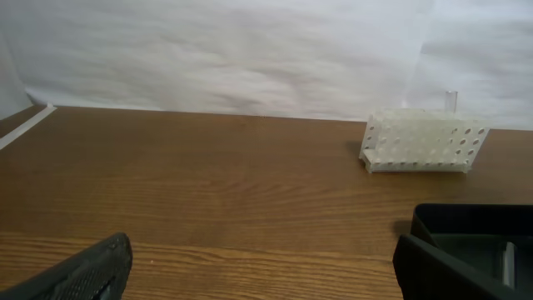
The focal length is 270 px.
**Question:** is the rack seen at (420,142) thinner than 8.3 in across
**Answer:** Yes.

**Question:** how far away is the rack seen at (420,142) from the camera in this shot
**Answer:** About 43.6 cm.

